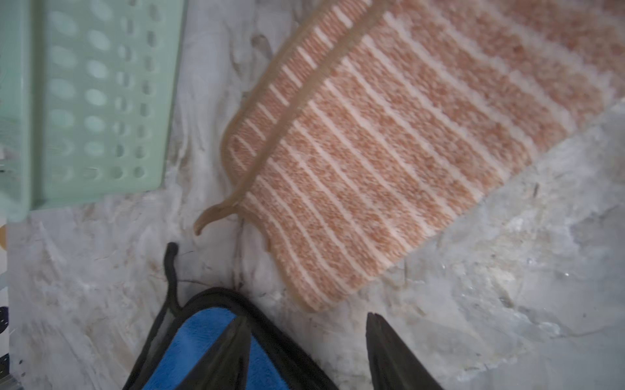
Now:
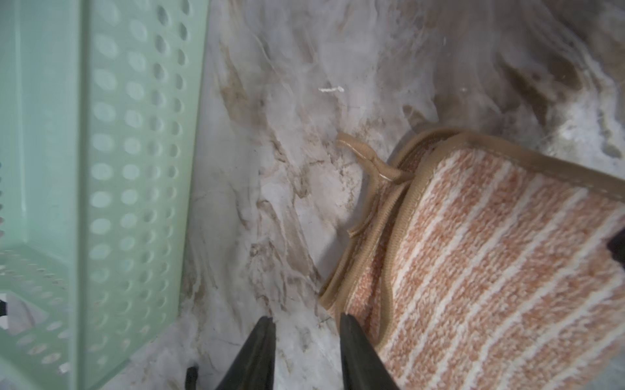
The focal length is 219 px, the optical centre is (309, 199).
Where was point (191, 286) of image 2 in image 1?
[177, 151]
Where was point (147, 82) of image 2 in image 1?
out of view
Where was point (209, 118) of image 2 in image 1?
out of view
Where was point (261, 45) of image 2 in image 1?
out of view
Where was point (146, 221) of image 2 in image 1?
[125, 27]
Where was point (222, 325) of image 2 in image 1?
[206, 193]
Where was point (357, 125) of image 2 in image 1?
out of view
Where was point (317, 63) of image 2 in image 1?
out of view
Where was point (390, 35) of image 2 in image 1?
out of view
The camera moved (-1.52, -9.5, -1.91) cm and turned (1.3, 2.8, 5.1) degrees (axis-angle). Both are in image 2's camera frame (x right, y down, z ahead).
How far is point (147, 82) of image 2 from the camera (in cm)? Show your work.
In image 1: out of view, so can't triangulate
Depth ≈ 12.6 cm
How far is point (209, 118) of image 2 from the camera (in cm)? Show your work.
In image 1: out of view, so can't triangulate
Depth ≈ 17.2 cm
